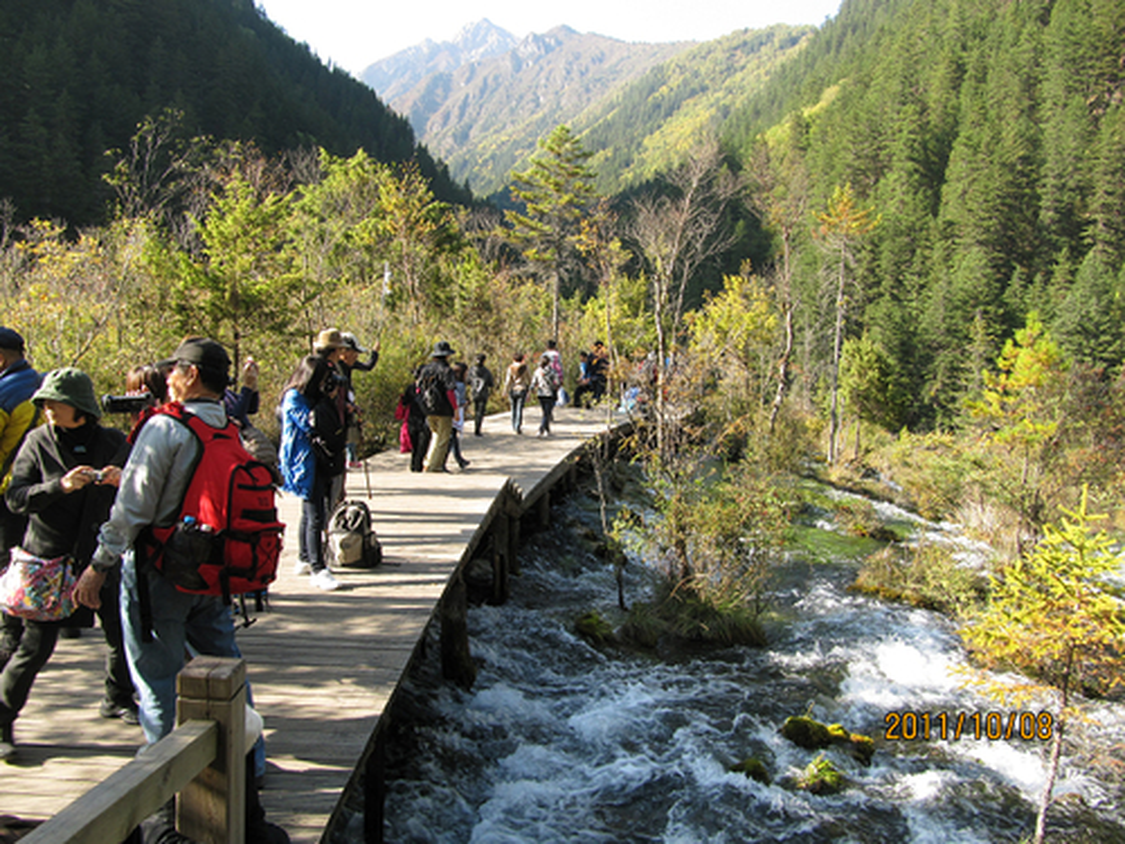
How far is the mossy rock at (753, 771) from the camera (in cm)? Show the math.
Edges: (731, 766), (770, 783)
True span ≈ 38.7 cm
Span in pixels = √((770 − 731)² + (783 − 766)²) = 43 px
Focal length ≈ 670 px
Depth = focal length × true span ÷ span in pixels = 670 × 38.7 ÷ 43 = 603.0 cm
